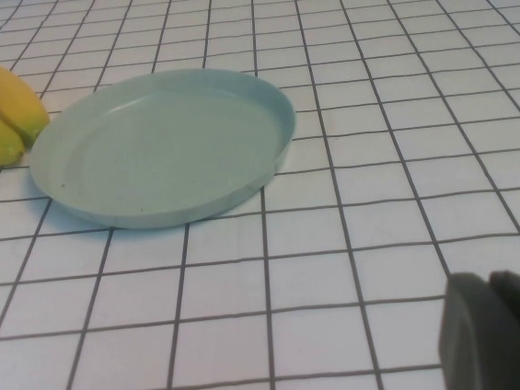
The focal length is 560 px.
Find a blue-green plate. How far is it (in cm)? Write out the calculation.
Location: (162, 145)
Edge pixels: (30, 175), (294, 125)
Apparent size = sqrt((294 - 30)^2 + (175 - 125)^2) = 269 px
Actual size ≈ 19.5 cm
Depth = focal length * actual size / apparent size = 560 * 19.5 / 269 = 40.6 cm
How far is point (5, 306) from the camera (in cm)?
33.0
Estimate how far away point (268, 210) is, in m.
0.377
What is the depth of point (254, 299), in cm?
31.5
